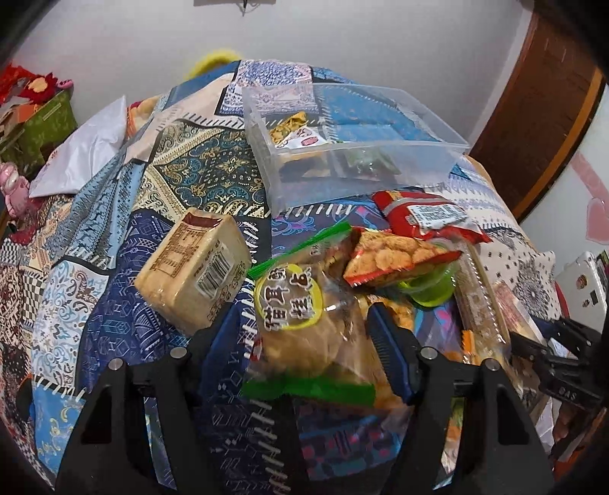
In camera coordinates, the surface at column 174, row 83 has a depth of 90 cm.
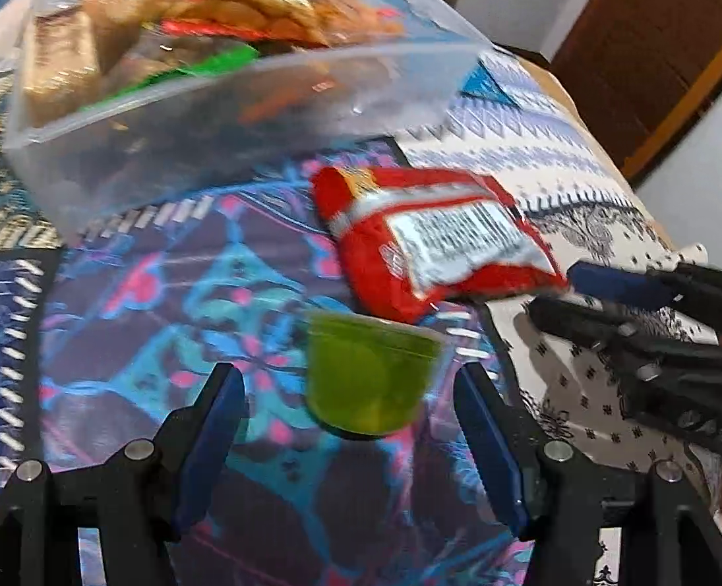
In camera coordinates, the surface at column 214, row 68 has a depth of 14 cm.
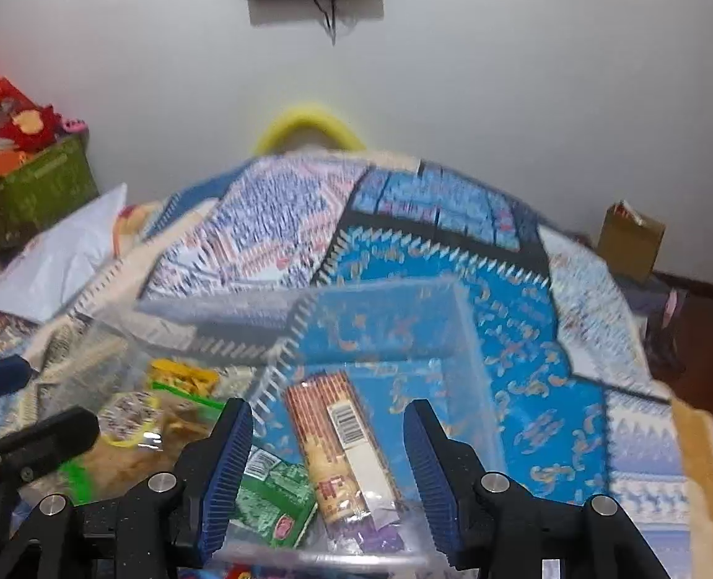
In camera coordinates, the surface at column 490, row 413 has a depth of 16 cm.
